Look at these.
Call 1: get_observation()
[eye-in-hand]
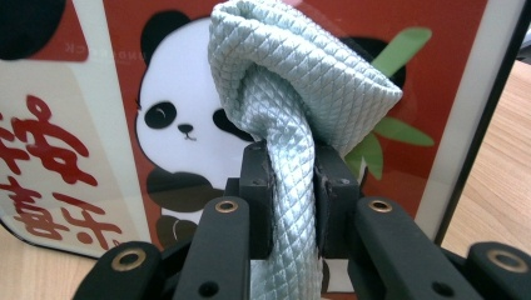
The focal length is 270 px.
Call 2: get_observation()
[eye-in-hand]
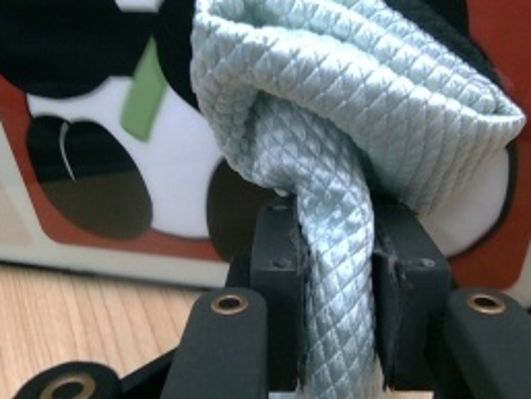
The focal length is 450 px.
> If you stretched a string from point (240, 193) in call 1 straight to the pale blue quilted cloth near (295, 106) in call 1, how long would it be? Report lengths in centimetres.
3.2 cm
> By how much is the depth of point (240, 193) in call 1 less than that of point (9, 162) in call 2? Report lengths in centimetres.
6.8 cm
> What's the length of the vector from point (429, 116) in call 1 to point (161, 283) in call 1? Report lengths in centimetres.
11.1 cm
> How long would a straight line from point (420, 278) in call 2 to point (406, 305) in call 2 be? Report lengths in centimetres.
0.5 cm
